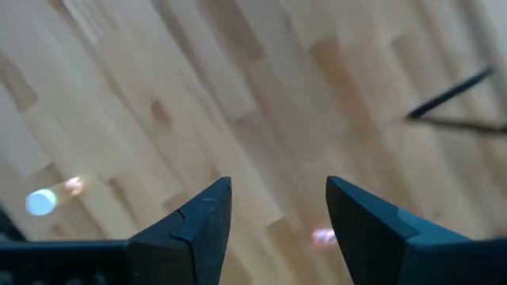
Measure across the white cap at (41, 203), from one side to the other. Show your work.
Physical span ≈ 2.8 cm
Edges: (38, 190), (44, 214)
Span in pixels = √((44 − 38)² + (214 − 190)²) = 25 px
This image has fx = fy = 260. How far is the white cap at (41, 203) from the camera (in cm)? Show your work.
Depth = focal length × physical span ÷ span in pixels = 260 × 2.8 ÷ 25 = 29.1 cm
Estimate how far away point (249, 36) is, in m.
0.308
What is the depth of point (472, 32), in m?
0.315
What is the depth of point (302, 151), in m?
0.335
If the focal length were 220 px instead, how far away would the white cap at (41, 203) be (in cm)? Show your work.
Depth = focal length × physical span ÷ span in pixels = 220 × 2.8 ÷ 25 = 24.6 cm
